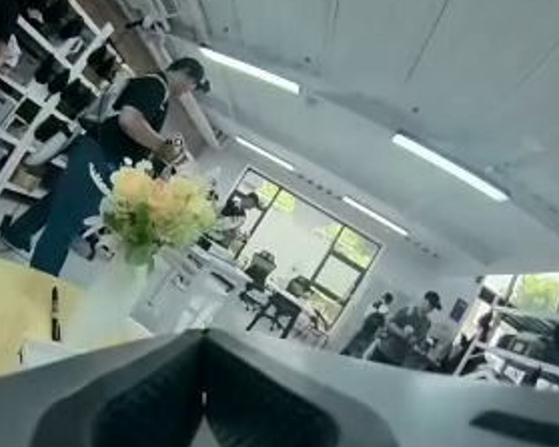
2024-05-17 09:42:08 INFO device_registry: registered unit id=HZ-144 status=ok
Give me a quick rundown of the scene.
It's a tilted view of a bright indoor workspace with white walls, ceiling light strips and large windows. A table with a flower arrangement is in the foreground, with shelving at the sides and office chairs further back. Several people are standing around the room, and dark gripper parts show along the bottom edge.
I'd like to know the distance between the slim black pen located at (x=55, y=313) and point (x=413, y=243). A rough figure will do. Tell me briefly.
Looks like 5.7 meters.
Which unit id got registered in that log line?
The registered unit id is HZ-144.
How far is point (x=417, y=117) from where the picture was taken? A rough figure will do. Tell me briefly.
It's about 2.8 meters away.
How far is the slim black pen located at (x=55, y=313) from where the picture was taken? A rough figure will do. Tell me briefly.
Maybe 0.4 meters.
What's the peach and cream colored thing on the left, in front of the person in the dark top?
It's a bouquet of flowers with some green leaves.
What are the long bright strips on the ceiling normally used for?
They're used to light the room.
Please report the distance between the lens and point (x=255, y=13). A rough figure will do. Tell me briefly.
2.5 meters or so.
